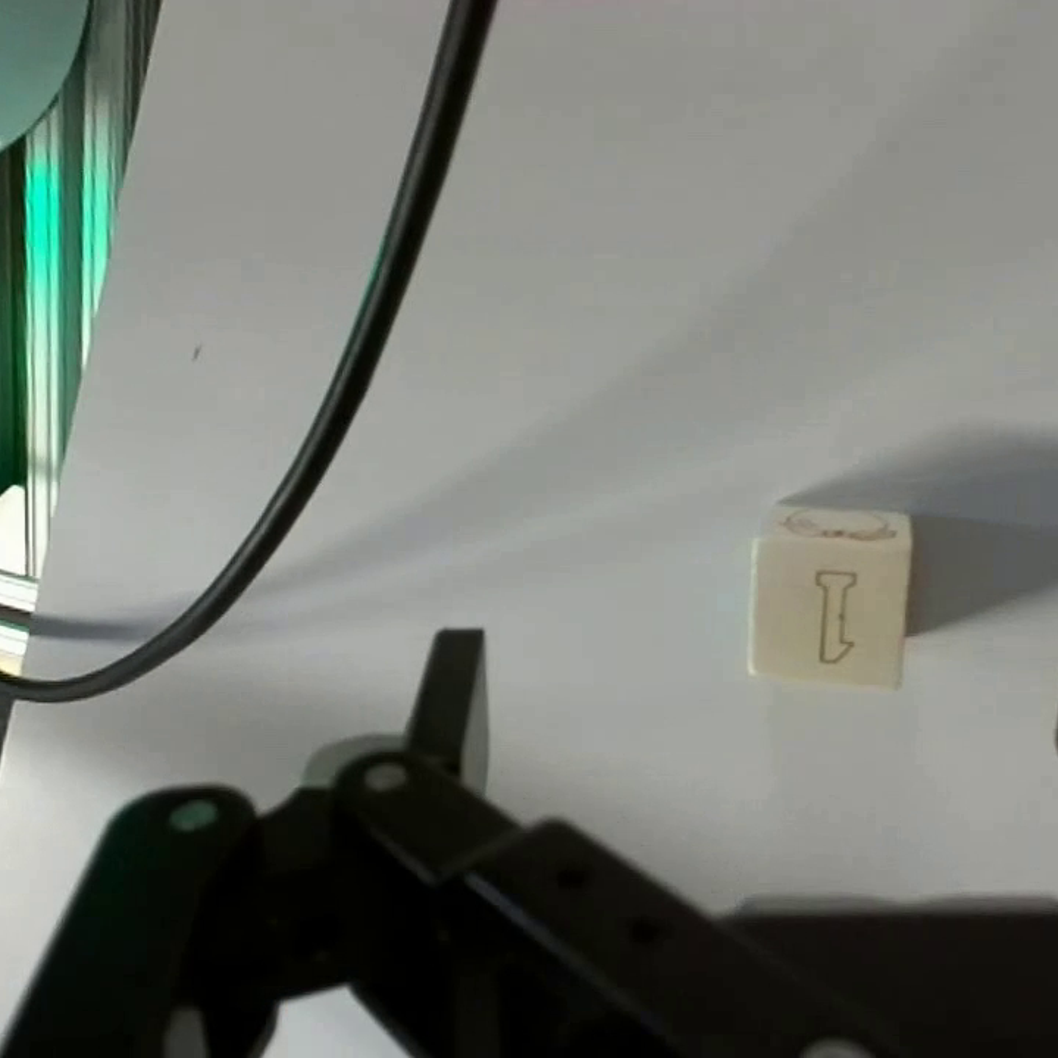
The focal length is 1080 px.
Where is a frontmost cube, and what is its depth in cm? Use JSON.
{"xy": [829, 607], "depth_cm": 21.4}
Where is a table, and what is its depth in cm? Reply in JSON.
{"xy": [659, 163], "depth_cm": 23.0}
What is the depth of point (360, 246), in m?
0.25
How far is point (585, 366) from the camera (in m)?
0.25
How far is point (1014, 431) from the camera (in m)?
0.23
